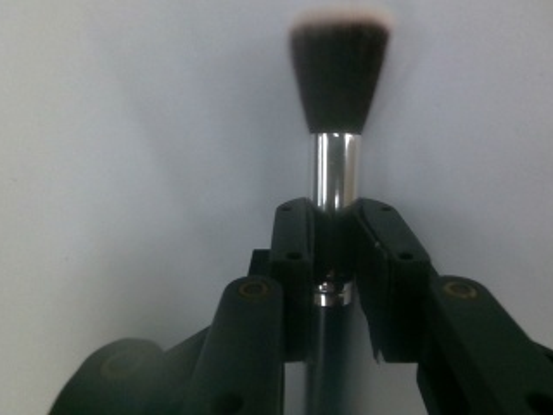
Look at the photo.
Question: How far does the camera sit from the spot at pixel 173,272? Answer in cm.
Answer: 12 cm.

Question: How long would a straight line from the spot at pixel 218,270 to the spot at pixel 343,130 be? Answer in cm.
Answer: 6 cm.

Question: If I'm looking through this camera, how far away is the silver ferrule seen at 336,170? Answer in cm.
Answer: 8 cm.

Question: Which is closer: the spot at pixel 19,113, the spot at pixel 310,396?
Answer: The spot at pixel 310,396.

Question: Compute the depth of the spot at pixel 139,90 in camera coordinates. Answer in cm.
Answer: 12 cm.

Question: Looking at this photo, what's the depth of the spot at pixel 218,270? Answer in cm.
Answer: 12 cm.

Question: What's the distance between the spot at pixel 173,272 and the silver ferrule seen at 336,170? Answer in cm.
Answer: 7 cm.

